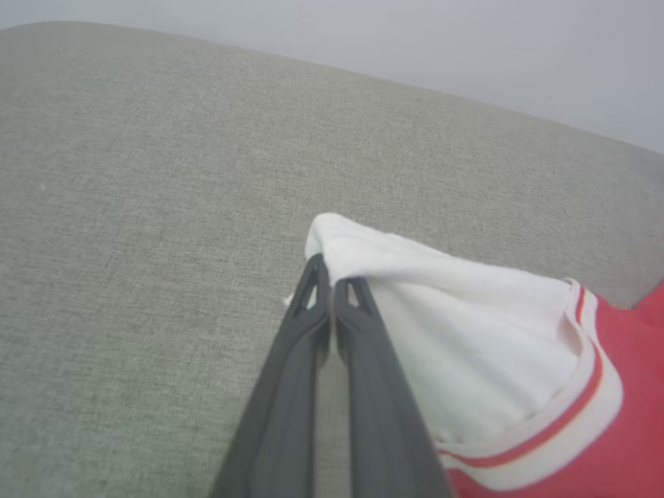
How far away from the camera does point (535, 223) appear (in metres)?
0.242

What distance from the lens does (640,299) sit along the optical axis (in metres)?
0.214

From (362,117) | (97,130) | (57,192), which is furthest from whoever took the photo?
(362,117)

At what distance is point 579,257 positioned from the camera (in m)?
0.228

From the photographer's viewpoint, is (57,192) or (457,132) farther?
(457,132)

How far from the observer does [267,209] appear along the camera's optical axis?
0.208 m

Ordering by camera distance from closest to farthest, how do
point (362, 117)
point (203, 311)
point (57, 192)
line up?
point (203, 311) < point (57, 192) < point (362, 117)

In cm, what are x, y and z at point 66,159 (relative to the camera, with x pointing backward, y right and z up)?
(-20.9, -16.4, 5.6)

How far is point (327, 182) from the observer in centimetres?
23.1

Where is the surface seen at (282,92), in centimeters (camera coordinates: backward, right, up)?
(-30.2, -4.5, 14.2)

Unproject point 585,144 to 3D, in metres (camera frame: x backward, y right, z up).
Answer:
(-0.352, 0.282, 0.117)

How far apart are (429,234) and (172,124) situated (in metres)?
0.198

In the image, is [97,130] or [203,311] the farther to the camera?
[97,130]

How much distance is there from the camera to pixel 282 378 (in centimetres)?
6.5

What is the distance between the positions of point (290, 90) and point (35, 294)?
24.4 centimetres

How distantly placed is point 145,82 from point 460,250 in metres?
0.282

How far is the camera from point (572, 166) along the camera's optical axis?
1.008 feet

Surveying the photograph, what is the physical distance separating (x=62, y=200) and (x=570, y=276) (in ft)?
1.030

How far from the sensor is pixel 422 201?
235 mm

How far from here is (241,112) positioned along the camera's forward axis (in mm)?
268

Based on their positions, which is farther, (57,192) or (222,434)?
(57,192)

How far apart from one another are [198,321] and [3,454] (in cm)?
8.4

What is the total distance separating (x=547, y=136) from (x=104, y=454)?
0.431 meters
